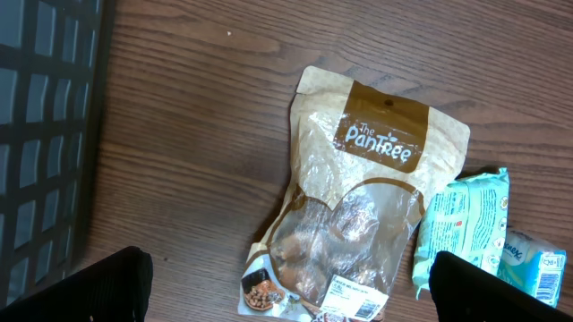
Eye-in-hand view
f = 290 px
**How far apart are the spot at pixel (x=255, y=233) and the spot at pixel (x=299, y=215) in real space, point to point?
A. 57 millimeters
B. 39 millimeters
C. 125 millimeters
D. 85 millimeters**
A. 57 millimeters

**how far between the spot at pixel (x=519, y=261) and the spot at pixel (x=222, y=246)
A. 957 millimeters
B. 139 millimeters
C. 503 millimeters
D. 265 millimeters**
D. 265 millimeters

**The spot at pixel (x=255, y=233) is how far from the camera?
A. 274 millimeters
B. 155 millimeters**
A. 274 millimeters

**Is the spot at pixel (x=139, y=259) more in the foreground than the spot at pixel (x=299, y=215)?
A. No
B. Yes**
B. Yes

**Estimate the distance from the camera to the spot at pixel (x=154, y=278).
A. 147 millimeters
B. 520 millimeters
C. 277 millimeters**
C. 277 millimeters

